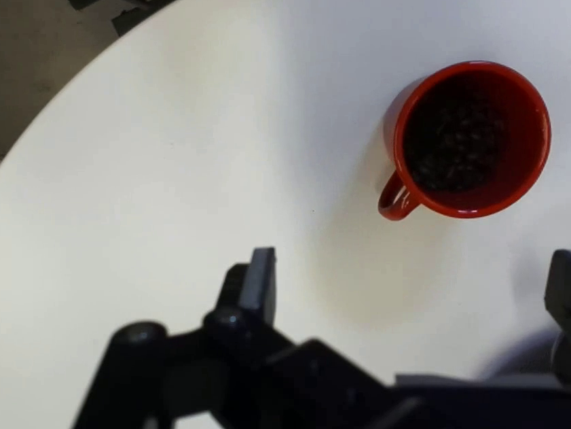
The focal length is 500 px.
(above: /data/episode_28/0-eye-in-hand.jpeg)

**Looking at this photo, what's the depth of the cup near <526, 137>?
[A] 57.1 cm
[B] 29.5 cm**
B

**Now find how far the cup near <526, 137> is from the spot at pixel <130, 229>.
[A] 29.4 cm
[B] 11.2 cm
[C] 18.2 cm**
A

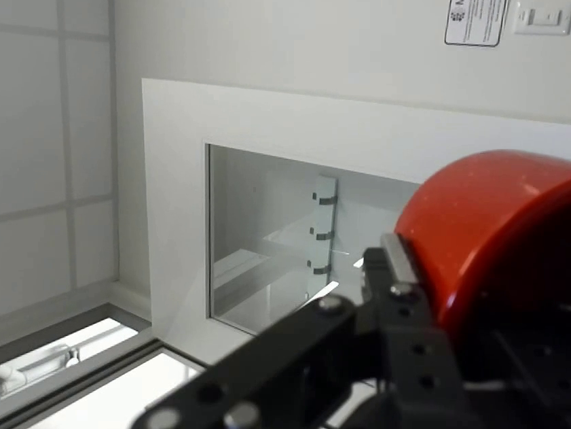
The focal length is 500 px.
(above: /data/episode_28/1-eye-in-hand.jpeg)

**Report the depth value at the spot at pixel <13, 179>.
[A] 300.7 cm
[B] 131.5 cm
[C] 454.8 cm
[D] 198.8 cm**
D

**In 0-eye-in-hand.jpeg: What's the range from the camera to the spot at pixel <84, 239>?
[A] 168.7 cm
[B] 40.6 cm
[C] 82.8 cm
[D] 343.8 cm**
B

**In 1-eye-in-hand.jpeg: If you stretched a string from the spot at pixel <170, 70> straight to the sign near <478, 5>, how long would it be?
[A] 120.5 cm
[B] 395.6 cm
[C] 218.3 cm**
A

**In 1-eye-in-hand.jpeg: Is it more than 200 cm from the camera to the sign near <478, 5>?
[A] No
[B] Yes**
A

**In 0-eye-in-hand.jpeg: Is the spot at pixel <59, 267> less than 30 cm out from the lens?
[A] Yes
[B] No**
B

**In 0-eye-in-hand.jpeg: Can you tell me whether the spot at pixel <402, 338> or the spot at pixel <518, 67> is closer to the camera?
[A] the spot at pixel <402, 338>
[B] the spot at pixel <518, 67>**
B

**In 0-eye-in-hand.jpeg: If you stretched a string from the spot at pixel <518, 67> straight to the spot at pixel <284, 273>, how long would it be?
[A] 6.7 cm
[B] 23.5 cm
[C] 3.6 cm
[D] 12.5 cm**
B

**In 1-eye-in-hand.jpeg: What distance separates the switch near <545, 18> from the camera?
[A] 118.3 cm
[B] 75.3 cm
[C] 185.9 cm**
A

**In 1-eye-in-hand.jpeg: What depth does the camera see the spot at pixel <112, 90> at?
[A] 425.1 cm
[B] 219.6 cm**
B

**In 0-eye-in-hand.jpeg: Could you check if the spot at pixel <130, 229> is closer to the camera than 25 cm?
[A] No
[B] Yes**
A

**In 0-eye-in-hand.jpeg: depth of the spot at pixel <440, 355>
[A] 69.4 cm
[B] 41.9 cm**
B

